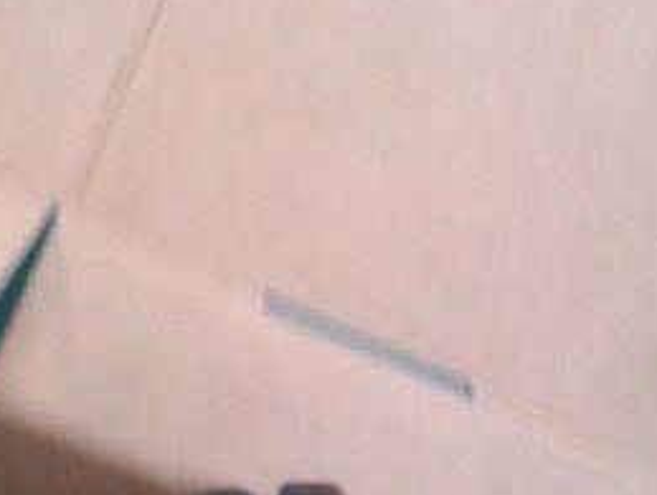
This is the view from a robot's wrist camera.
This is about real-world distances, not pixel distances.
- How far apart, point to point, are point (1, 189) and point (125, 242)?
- ~1.5 in
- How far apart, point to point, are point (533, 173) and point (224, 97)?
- ~3.5 in
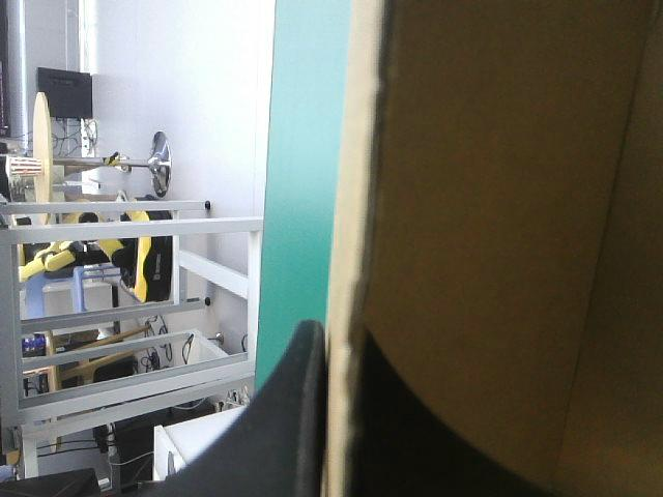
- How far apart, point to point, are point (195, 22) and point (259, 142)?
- ~43.5 in
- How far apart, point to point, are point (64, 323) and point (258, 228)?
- ~57.5 in
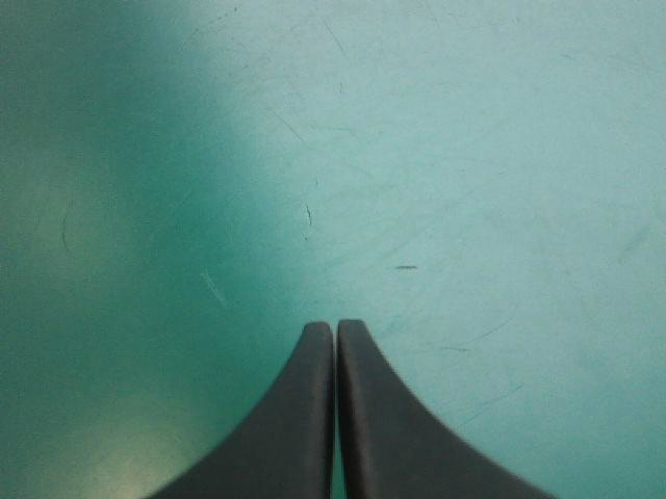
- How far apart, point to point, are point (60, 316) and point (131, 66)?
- ~5.2 in
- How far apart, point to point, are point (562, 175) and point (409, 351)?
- ~4.2 in
